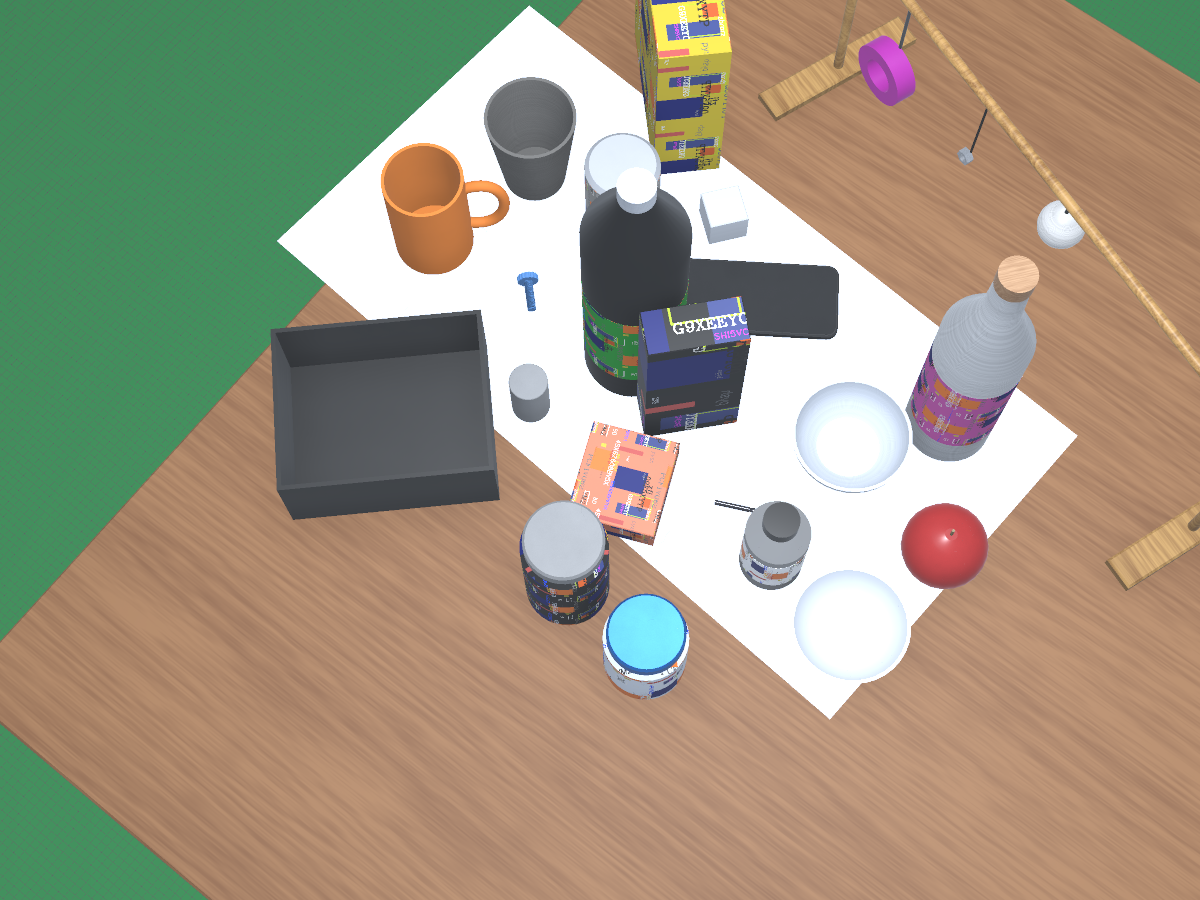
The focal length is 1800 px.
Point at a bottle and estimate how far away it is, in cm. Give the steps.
Position in the image: (774, 545)
Edges: (743, 535), (805, 555)
Size in pixels = sqrt((805 - 743)^2 + (555 - 535)^2) = 65 px
Real size: about 5.3 cm
Depth = focal length * real size / size in pixels = 1800 * 5.3 / 65 = 146.8 cm
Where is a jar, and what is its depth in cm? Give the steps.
Position in the image: (645, 646)
Edges: (603, 647), (688, 647)
Size in pixels = 688 - 603 = 85 px
Real size: about 6.7 cm
Depth = focal length * real size / size in pixels = 1800 * 6.7 / 85 = 141.9 cm
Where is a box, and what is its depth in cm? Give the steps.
Position in the image: (691, 365)
Edges: (637, 375), (747, 358)
Size in pixels = sqrt((747 - 637)^2 + (375 - 358)^2) = 111 px
Real size: about 9.1 cm
Depth = focal length * real size / size in pixels = 1800 * 9.1 / 111 = 147.6 cm
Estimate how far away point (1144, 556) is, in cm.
153.8
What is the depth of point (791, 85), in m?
1.70
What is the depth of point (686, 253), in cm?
139.2
